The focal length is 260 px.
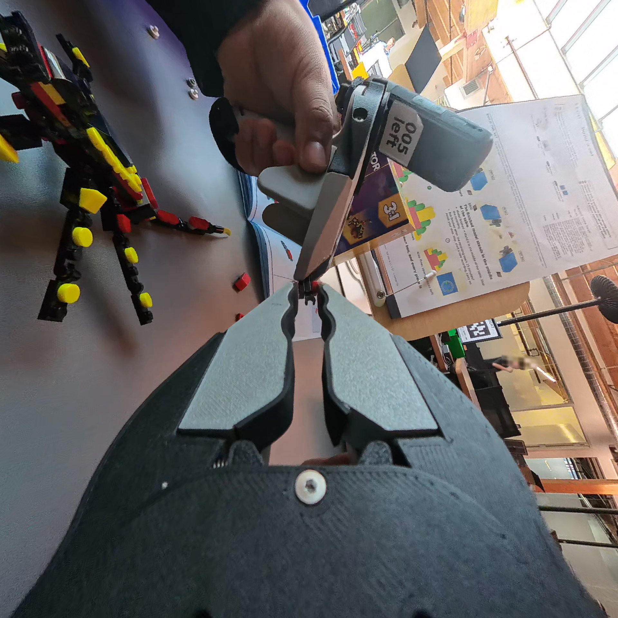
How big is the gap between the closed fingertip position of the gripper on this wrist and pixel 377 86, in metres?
0.13

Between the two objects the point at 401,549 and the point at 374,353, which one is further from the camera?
the point at 374,353

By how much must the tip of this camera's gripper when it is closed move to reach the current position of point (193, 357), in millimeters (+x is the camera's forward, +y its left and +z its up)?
(-68, 37, -30)

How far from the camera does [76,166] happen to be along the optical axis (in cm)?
11.2

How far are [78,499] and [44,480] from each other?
0.051ft

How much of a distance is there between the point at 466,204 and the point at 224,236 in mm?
367

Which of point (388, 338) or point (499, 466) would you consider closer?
point (499, 466)

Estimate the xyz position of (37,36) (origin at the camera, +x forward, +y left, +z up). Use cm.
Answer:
(15.0, 15.7, 15.8)

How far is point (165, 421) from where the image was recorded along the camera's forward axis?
0.215 feet

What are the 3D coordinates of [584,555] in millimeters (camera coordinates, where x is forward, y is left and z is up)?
(4402, -4669, -4188)

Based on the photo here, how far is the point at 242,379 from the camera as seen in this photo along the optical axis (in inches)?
3.02

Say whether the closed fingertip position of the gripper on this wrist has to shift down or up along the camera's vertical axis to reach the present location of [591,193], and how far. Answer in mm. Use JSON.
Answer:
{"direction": "up", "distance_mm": 178}

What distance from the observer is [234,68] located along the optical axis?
0.599ft

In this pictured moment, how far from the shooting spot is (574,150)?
440 millimetres

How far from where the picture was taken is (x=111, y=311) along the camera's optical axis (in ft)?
0.46

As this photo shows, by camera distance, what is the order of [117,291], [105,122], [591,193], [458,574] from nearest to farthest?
[458,574] → [105,122] → [117,291] → [591,193]

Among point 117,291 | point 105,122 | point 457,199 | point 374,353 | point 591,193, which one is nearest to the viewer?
point 374,353

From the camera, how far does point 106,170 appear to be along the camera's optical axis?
0.410ft

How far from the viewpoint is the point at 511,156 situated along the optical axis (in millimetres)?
409

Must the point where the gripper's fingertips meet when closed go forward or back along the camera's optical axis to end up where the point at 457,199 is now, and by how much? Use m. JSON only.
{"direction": "forward", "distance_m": 0.243}

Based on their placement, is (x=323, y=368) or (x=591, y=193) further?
(x=591, y=193)

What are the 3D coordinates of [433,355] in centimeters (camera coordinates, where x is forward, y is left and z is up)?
(184.9, -88.5, -33.2)

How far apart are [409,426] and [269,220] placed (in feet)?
0.54

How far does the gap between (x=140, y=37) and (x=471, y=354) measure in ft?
14.59

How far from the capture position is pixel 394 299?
1.261ft

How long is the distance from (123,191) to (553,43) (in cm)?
791.3

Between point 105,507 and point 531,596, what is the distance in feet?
0.24
